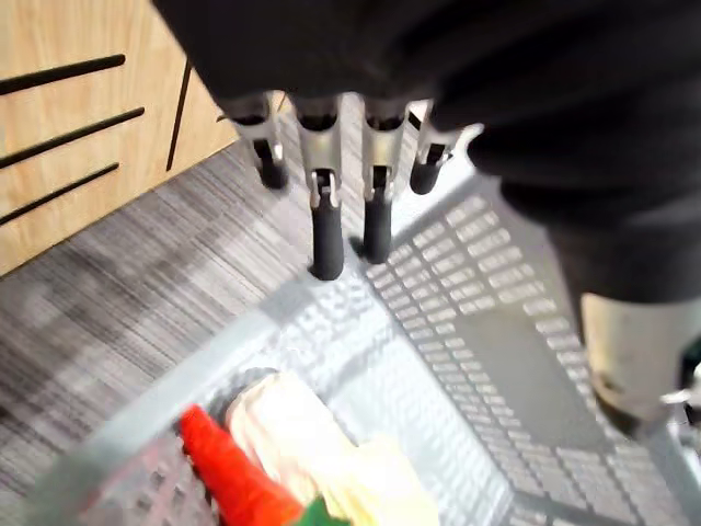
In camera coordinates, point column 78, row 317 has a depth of 0.540 m.
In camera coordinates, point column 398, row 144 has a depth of 0.118 m.
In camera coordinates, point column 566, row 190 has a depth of 0.074 m.
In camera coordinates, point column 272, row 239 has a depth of 0.808 m.
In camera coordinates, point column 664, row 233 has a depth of 0.071 m.
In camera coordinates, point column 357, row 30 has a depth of 0.052 m.
